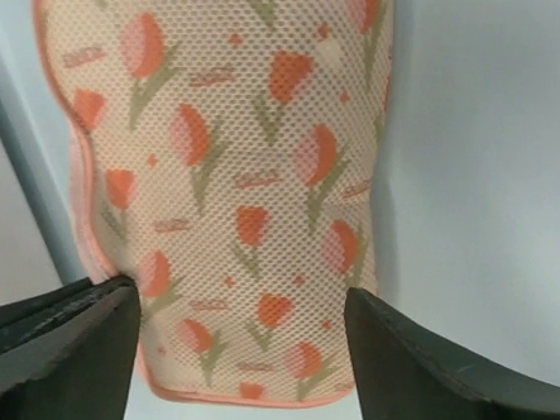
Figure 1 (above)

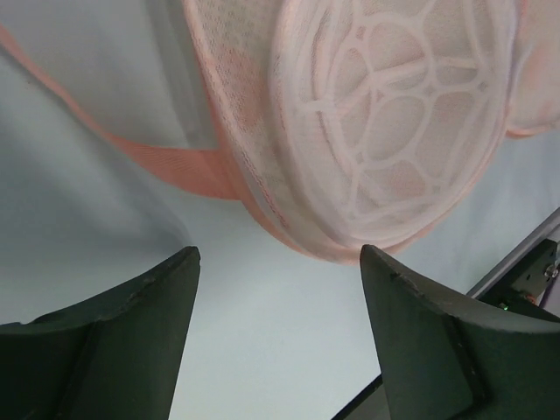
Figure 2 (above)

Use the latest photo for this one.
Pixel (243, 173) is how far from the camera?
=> Relative to the camera, pixel (243, 173) sits at a depth of 5.5 inches.
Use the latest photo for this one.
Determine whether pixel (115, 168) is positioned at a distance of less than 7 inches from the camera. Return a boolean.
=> true
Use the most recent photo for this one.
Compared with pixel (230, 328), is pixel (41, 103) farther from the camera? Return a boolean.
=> false
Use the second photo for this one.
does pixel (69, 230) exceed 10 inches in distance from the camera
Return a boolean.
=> false
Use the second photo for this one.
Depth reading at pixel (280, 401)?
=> The range from the camera to pixel (280, 401) is 8.9 inches.
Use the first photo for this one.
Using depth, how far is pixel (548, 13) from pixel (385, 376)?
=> The real-world distance between pixel (548, 13) and pixel (385, 376) is approximately 8.2 inches.
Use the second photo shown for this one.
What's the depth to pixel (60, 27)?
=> The distance between the camera and pixel (60, 27) comes out to 4.0 inches.
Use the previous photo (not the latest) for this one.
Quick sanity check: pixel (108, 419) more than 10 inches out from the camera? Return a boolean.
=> false
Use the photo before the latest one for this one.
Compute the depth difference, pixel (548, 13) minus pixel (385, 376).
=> Along the optical axis, pixel (548, 13) is offset behind pixel (385, 376) by 5.3 inches.
